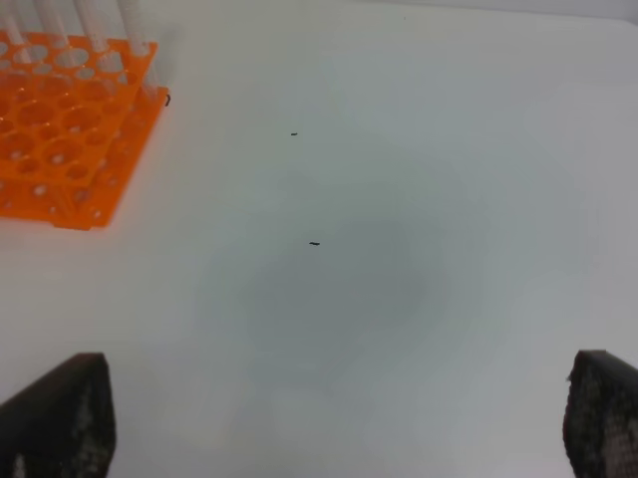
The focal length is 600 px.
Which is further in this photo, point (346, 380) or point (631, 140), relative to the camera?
point (631, 140)

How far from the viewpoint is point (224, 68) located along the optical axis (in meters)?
0.61

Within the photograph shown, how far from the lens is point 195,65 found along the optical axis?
61.8 centimetres

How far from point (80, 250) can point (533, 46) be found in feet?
1.59

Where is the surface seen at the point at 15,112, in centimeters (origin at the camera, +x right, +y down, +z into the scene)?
(-23.2, -10.1, 46.7)

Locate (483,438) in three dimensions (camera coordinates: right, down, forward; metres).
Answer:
(0.102, 0.119, 0.368)

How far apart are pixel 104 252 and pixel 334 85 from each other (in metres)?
0.28

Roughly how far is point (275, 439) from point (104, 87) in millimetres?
308

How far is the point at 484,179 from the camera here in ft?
1.66

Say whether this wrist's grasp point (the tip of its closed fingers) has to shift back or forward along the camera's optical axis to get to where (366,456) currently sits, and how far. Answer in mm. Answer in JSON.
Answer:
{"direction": "forward", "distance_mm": 243}

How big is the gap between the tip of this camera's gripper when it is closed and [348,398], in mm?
275

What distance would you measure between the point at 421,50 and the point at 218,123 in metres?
0.23

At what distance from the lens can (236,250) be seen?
1.523ft

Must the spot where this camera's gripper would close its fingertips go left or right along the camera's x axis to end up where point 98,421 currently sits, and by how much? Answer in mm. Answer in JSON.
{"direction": "left", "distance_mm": 45}

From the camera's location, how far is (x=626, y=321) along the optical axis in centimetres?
41.8

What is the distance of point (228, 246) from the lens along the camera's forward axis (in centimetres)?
46.7

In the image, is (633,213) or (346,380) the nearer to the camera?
(346,380)

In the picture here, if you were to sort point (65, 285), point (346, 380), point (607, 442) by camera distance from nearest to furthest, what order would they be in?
1. point (607, 442)
2. point (346, 380)
3. point (65, 285)

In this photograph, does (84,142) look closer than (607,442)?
No

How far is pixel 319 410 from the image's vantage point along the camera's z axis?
15.01 inches

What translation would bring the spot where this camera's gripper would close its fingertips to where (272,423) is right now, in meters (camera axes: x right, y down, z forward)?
(-0.032, 0.082, 0.257)

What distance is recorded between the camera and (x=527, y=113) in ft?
1.83

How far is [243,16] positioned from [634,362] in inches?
20.44

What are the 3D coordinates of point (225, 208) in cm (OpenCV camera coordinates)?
(-7.4, -2.8, 49.2)

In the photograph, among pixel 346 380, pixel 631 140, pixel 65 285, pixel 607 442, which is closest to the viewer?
pixel 607 442

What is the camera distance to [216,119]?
0.56 m

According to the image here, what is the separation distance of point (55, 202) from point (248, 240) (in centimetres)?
14.7
